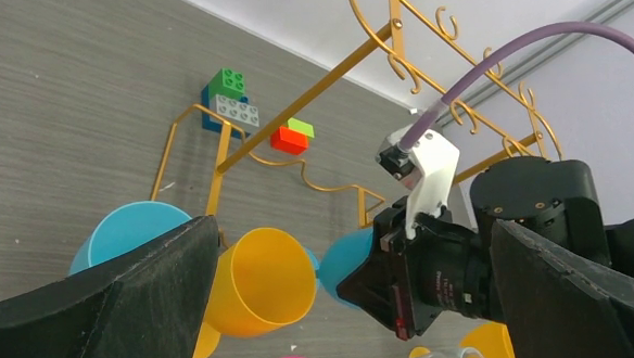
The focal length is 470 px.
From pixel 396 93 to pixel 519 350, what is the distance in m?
0.964

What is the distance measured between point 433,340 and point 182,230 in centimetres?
70.1

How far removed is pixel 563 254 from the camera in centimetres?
10.3

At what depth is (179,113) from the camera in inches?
24.71

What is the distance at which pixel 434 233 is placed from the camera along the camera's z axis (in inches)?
13.23

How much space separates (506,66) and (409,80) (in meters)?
0.220

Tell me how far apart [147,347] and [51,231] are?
1.373 ft

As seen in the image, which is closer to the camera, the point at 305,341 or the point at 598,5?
the point at 305,341

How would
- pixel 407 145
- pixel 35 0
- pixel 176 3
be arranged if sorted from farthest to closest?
pixel 176 3 → pixel 35 0 → pixel 407 145

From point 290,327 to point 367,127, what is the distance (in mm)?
449

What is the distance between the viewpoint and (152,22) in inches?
26.43

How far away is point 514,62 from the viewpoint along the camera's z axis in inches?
39.20

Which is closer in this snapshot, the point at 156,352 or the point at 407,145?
the point at 156,352

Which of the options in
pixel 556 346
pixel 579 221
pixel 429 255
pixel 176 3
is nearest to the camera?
pixel 556 346

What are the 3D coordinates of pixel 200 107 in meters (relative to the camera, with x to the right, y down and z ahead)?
(-0.149, -0.092, 0.619)

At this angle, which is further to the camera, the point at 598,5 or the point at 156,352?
the point at 598,5

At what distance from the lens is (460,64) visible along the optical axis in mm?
992

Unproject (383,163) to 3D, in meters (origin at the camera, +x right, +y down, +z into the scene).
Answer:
(0.048, -0.011, 0.327)

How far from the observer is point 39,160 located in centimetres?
48.8

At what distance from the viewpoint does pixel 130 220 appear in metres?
0.349

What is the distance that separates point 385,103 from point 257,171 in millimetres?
431

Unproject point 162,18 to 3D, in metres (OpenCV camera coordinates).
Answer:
(-0.219, -0.230, 0.687)

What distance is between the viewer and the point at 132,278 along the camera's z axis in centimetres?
9.8
